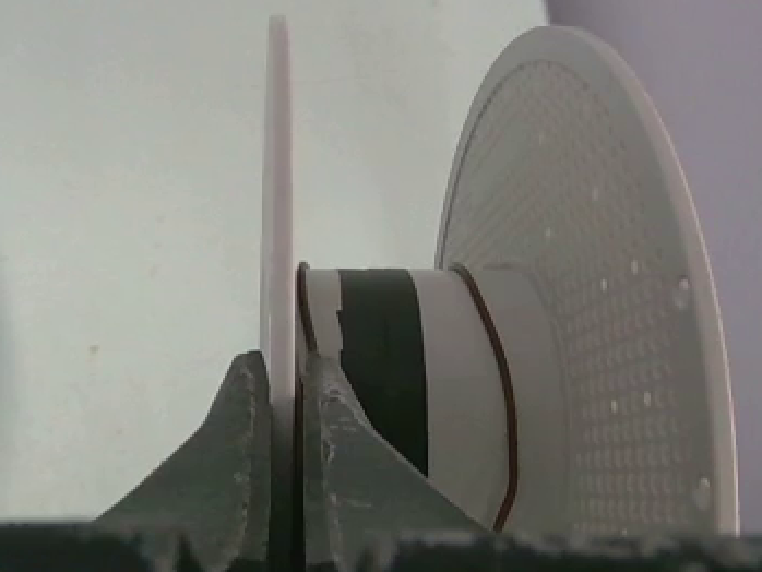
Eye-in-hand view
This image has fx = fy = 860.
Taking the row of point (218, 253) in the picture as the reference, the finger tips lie below it.
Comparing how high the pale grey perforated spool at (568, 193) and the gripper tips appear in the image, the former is higher.
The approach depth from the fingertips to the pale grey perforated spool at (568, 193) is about 0.048 m.
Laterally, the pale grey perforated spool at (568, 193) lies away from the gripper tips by 0.060 m to the right.
